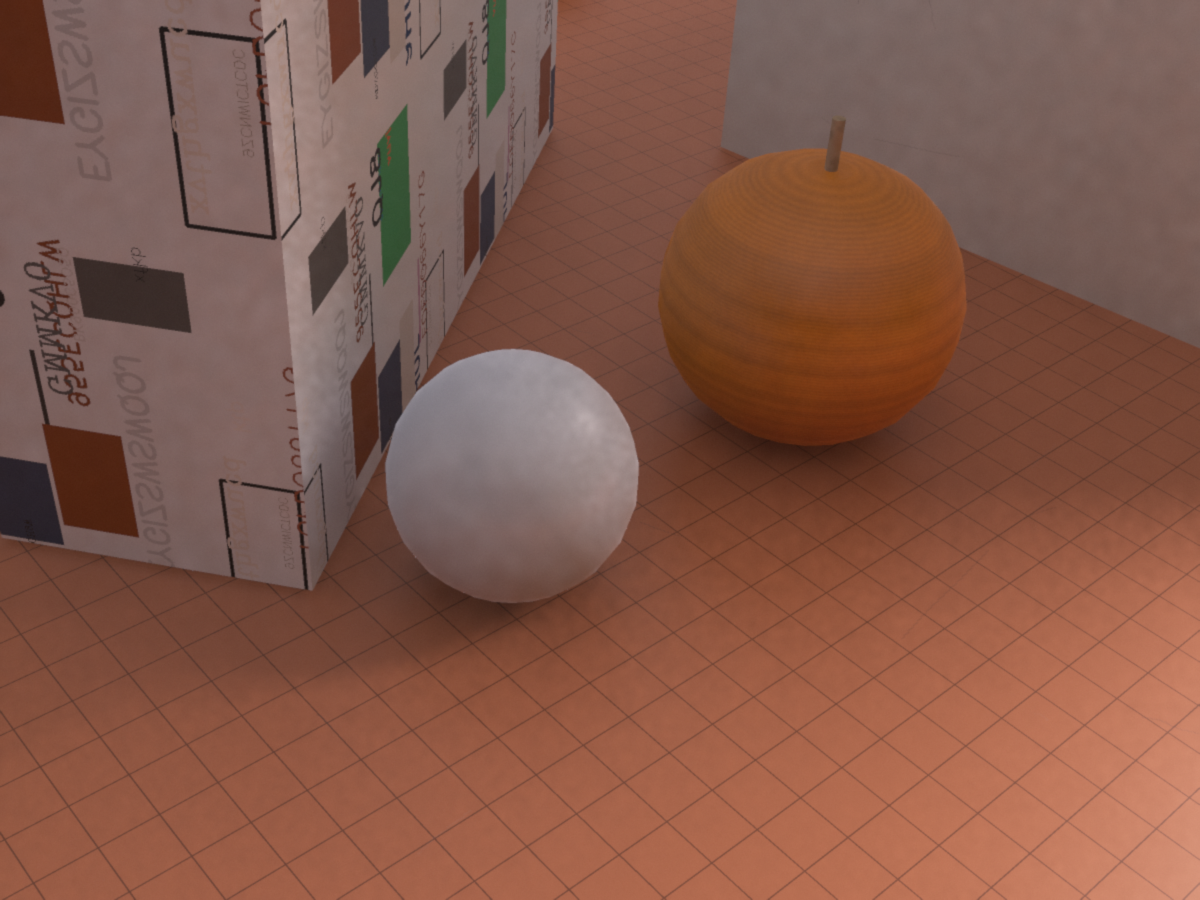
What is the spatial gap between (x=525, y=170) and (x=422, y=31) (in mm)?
115

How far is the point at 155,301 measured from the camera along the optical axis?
0.724 feet

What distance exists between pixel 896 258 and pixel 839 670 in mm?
75

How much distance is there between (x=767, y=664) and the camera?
0.24m

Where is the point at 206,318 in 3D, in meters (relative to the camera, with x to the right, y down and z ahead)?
(-0.060, -0.020, 0.221)

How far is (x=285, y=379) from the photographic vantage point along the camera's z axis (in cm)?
22.5

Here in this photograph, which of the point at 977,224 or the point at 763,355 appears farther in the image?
the point at 977,224

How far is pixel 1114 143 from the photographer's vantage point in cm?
32.6

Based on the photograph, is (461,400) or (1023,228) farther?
(1023,228)

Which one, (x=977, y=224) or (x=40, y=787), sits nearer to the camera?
(x=40, y=787)

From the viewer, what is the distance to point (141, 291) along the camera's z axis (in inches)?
8.66

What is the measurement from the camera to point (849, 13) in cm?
35.9

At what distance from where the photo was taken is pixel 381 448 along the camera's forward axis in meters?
0.28

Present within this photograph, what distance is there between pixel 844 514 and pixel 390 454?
90 mm

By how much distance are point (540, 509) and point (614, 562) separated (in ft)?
0.13

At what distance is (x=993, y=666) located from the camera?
246 mm

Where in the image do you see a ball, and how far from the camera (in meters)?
(512, 476), 0.225 meters

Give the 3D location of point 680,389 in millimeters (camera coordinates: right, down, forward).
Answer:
(17, -13, 308)
